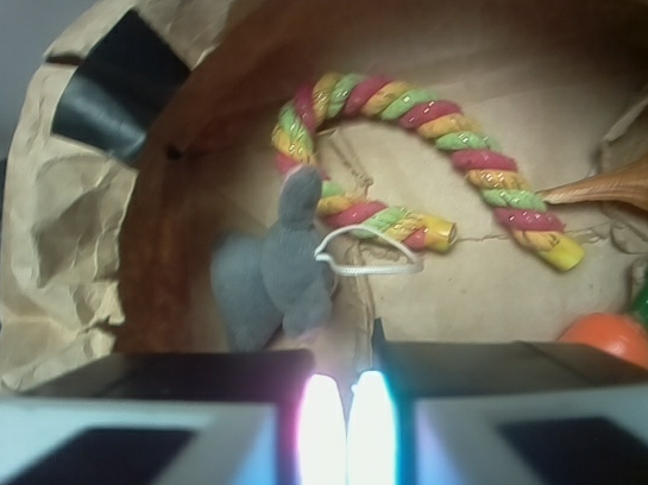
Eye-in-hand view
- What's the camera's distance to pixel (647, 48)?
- 151 millimetres
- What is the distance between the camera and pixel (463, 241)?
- 168 millimetres
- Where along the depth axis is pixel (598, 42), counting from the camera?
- 157 millimetres
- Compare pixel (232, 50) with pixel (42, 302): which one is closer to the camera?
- Pixel (42, 302)
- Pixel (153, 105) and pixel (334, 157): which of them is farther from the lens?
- Pixel (334, 157)
